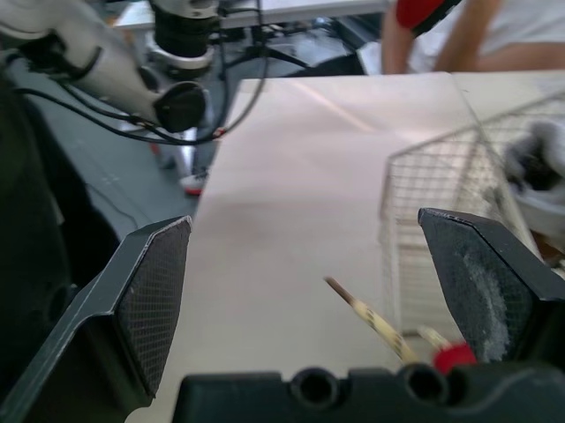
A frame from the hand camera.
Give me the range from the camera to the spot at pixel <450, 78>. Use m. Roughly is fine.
0.64m
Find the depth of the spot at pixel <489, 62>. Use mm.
787mm
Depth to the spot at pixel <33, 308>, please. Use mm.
294mm
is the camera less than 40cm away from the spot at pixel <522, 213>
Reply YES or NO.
YES
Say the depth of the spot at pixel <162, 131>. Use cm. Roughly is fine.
41cm
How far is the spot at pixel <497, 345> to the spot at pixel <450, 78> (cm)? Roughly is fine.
69cm
